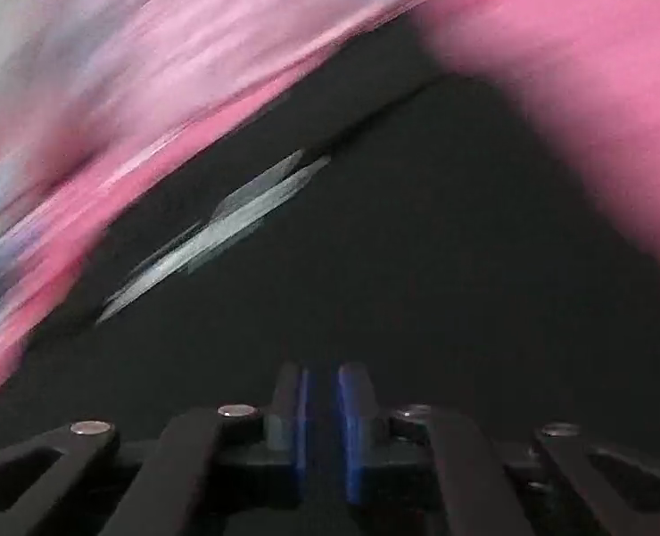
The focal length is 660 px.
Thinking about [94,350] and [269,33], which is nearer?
[94,350]

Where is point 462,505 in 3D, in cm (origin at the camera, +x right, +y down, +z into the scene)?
(1.5, 2.7, 7.3)

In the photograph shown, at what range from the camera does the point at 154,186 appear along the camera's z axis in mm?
646

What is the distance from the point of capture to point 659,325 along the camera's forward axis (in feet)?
0.47

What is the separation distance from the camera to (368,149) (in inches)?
13.53

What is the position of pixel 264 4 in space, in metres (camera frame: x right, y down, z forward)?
(-0.068, -0.275, 0.659)

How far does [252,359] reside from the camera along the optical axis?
0.26m

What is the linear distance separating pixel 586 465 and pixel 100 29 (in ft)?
3.52

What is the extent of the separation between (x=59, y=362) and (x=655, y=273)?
38.7 centimetres

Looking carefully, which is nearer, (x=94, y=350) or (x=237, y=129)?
(x=94, y=350)

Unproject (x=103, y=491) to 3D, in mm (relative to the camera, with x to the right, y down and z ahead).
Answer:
(-30, 31, 83)

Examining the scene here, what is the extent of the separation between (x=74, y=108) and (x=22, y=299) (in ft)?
1.65

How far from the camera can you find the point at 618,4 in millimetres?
295

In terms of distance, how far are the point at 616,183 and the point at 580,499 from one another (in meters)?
0.14

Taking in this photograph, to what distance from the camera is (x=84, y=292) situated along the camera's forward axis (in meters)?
0.52

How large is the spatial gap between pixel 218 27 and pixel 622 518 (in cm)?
76.6

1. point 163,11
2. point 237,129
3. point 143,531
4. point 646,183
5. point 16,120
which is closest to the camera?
point 143,531

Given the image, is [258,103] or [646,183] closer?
[646,183]

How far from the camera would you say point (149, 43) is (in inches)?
35.96

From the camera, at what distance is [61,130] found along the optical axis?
1.21m

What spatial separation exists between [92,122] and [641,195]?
1072 millimetres

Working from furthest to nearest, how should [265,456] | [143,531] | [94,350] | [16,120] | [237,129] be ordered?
[16,120] → [237,129] → [94,350] → [265,456] → [143,531]

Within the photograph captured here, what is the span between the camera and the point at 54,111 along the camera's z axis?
1.18 meters
